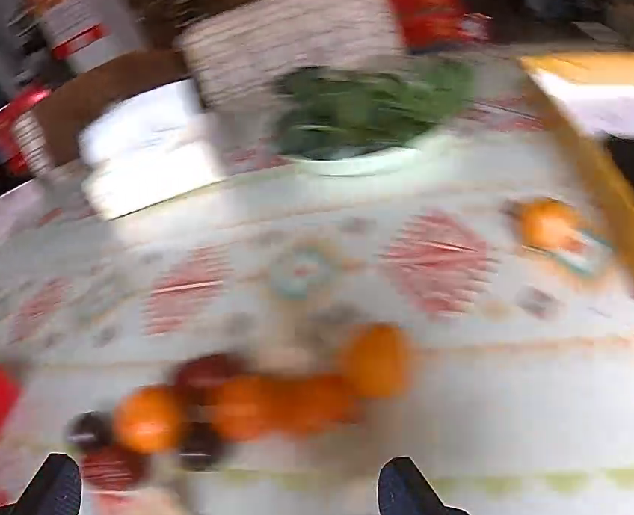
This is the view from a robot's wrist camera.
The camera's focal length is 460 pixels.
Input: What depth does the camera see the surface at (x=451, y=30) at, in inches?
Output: 78.6
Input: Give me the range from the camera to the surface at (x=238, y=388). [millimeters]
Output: 204
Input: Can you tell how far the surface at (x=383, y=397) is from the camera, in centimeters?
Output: 19.9
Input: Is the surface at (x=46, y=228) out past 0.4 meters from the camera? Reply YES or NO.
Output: YES
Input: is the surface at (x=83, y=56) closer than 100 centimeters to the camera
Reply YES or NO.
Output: NO
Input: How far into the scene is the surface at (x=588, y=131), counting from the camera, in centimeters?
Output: 34.5
